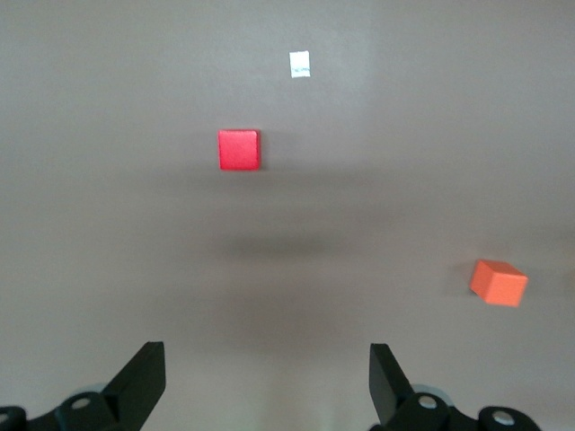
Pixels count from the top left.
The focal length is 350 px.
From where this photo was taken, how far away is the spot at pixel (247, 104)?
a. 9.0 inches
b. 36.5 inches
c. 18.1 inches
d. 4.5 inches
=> c
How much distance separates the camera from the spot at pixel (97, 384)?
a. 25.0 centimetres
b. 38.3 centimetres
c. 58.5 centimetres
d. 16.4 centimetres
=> c
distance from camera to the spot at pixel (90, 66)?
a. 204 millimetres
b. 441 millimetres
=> b
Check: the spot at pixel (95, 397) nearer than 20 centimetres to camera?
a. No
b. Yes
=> b
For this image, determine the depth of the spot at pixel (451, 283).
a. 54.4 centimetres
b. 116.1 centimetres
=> a
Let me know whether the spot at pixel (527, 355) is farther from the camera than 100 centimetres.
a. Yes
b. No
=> b
